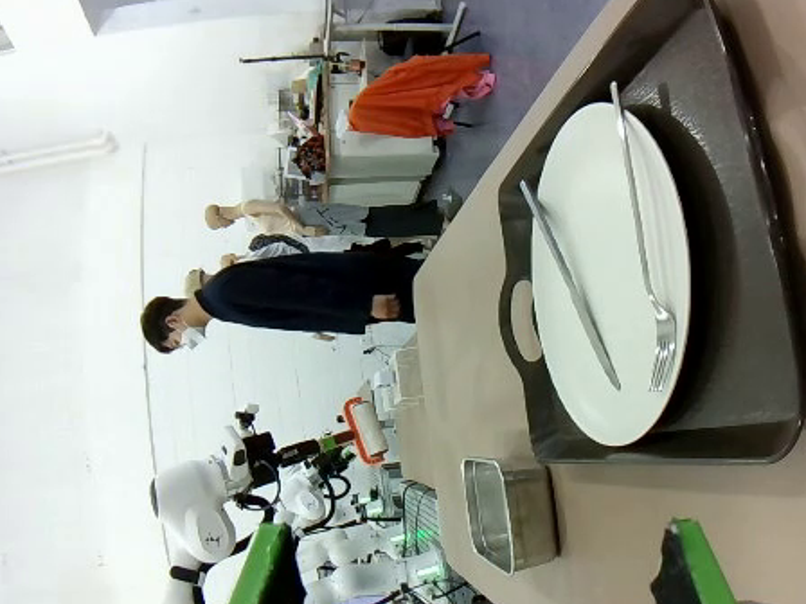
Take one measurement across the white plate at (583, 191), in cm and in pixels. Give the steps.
Physical size ≈ 25.2 cm
Opposite edges: (611, 106), (611, 444)
Apparent size = 444 - 106 = 338 px
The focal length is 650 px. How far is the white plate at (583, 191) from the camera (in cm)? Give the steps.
Depth = focal length * physical size / apparent size = 650 * 25.2 / 338 = 48.5 cm
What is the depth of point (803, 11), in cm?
27.6
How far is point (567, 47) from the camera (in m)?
2.343
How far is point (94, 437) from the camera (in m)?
3.958
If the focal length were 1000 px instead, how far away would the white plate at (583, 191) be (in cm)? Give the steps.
Depth = focal length * physical size / apparent size = 1000 * 25.2 / 338 = 74.6 cm
